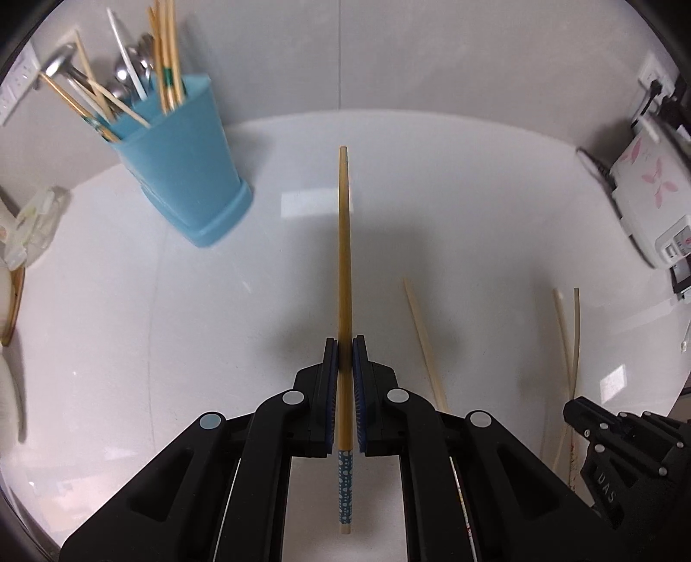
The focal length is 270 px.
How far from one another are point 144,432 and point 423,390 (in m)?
0.245

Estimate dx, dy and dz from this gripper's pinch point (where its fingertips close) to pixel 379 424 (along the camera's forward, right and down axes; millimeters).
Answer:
(-62, 11, 5)

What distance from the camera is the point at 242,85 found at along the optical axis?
0.235 meters

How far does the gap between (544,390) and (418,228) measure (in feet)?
0.639

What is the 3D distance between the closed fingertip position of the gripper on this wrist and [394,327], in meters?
0.079

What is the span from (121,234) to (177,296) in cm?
13.8

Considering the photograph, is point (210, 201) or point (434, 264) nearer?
point (210, 201)

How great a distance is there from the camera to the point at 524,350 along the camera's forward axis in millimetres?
190

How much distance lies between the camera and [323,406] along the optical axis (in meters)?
0.074

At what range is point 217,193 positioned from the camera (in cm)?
19.3

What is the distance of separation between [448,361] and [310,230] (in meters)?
0.159

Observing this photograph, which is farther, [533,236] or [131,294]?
[533,236]

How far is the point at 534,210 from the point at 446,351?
8.27 inches

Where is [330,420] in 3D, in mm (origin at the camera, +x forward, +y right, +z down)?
(71, -4, 40)

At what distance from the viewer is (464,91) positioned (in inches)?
10.22

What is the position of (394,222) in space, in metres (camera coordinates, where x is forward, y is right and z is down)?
(0.233, 0.047, -0.055)

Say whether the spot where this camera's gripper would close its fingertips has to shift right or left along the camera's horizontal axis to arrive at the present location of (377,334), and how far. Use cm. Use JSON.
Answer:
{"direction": "right", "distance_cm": 2.7}

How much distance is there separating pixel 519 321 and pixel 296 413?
217 mm

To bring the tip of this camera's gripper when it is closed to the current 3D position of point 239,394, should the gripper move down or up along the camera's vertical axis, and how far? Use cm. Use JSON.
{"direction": "down", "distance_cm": 4.9}

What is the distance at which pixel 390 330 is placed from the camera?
0.198 metres

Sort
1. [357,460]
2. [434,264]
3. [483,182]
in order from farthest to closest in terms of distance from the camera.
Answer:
[483,182], [434,264], [357,460]

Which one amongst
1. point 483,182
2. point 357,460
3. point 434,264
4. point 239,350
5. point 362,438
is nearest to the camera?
point 362,438

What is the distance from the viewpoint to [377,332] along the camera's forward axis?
0.649 ft

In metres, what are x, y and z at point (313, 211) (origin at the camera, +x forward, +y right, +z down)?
(0.237, -0.026, -0.067)

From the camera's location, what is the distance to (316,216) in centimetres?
23.5

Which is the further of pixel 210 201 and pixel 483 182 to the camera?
pixel 483 182

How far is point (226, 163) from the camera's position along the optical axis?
0.183 m
